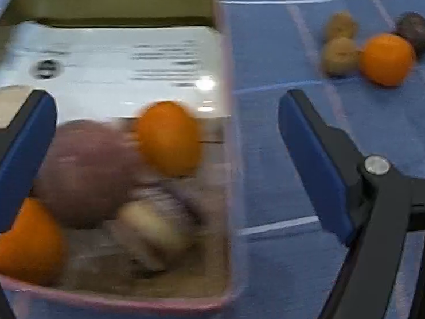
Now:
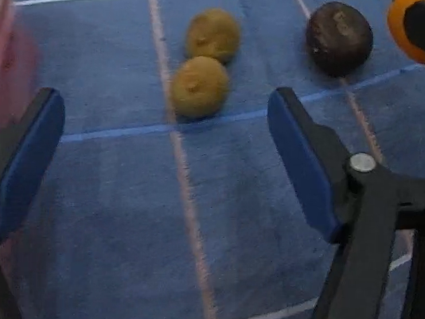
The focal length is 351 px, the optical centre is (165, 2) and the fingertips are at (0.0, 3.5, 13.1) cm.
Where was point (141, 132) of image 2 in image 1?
[306, 84]
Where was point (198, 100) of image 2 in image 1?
[346, 61]
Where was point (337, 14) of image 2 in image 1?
[413, 19]
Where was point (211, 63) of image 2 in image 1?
[350, 40]
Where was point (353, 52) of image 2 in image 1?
[424, 41]
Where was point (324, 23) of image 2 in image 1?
[406, 23]
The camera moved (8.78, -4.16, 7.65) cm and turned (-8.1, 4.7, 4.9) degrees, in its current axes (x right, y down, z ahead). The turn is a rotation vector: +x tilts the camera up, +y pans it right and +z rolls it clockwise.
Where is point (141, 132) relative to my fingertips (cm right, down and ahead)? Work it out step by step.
In image 1: (306, 84)
Lens distortion: too large to triangulate
Depth by eye ≈ 14.8 cm
Right of the camera ≈ -1.1 cm
Down from the camera ≈ 5.8 cm
Offset = (right, down, depth) - fingertips = (-1.1, 5.8, 14.8) - (0.0, 3.5, 13.1) = (-1.1, 2.3, 1.7) cm
Between the fingers? no
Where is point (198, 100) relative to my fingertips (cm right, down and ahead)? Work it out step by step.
In image 1: (346, 61)
Lens distortion: too large to triangulate
Depth by eye ≈ 14.3 cm
Right of the camera = (x - centre x) × depth / focal length = (198 - 165) × 14.3 / 351 = 1.3 cm
Down from the camera = (y - centre y) × depth / focal length = (100 - 2) × 14.3 / 351 = 4.0 cm
Offset = (right, down, depth) - fingertips = (1.3, 4.0, 14.3) - (0.0, 3.5, 13.1) = (1.3, 0.5, 1.2) cm
Between the fingers? maybe
